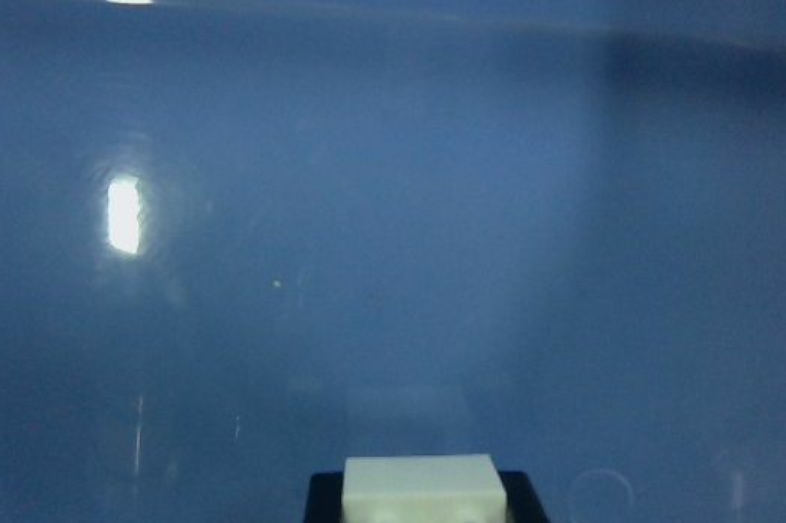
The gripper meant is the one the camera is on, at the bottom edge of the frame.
Robot, is the white block under 0.043 meters from your finger tips?

Yes

